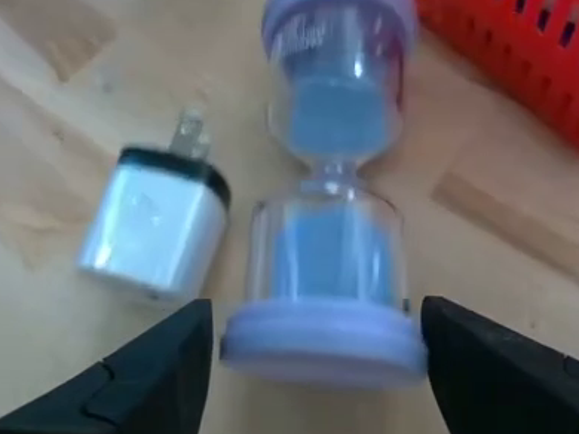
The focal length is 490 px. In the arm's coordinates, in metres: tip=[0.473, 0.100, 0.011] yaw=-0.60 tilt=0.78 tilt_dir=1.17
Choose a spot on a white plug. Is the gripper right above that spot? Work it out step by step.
White plug: pixel (150, 222)
Where the gripper would land: (327, 323)
Gap right in the picture: about -0.040 m
Gap up in the picture: about 0.023 m
Picture right, in the arm's axes = (cos(yaw), sin(yaw)) = (cos(-0.60), sin(-0.60)) = (0.825, -0.565)
Picture up, in the arm's axes = (-sin(yaw), cos(yaw)) = (0.565, 0.825)
Move = gap right * picture right + gap up * picture up = -0.040 * (0.825, -0.565) + 0.023 * (0.565, 0.825) = (-0.020, 0.042) m
Target = tip + move = (0.473, 0.100) + (-0.020, 0.042) = (0.453, 0.142) m
Distance to move = sqrt((-0.020)^2 + 0.042^2) = 0.047 m
Lined up (within 0.02 m)? 0.047 >= 0.02, so no
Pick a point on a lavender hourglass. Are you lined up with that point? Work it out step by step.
Lavender hourglass: pixel (327, 232)
Where the gripper would land: (327, 323)
Gap right in the picture: about 0.001 m
Gap up in the picture: about 0.016 m
Picture right, in the arm's axes = (cos(yaw), sin(yaw)) = (cos(-0.60), sin(-0.60)) = (0.825, -0.565)
Picture up, in the arm's axes = (-sin(yaw), cos(yaw)) = (0.565, 0.825)
Move = gap right * picture right + gap up * picture up = 0.001 * (0.825, -0.565) + 0.016 * (0.565, 0.825) = (0.010, 0.013) m
Target = tip + move = (0.473, 0.100) + (0.010, 0.013) = (0.483, 0.113) m
Distance to move = sqrt(0.010^2 + 0.013^2) = 0.016 m
Lined up (within 0.02 m)? 0.016 < 0.02, so yes
